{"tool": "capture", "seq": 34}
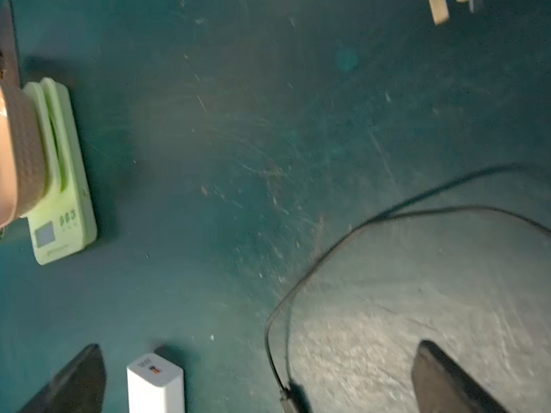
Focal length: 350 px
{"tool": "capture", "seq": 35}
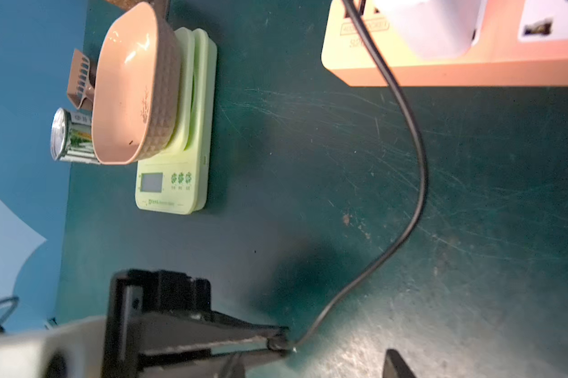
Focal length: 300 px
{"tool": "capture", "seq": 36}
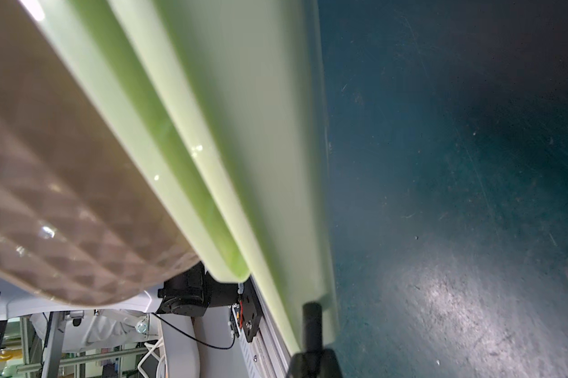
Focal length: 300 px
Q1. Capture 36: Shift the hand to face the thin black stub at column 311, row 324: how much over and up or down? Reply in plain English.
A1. The move is 0.001 metres right and 0.015 metres up.

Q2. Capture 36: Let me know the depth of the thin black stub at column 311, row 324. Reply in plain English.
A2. Estimated at 0.093 metres.

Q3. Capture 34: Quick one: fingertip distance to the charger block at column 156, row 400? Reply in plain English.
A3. The gap is 0.246 metres.

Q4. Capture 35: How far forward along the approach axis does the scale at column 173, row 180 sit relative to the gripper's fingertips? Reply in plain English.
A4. Roughly 0.247 metres.

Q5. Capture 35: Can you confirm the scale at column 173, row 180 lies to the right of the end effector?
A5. no

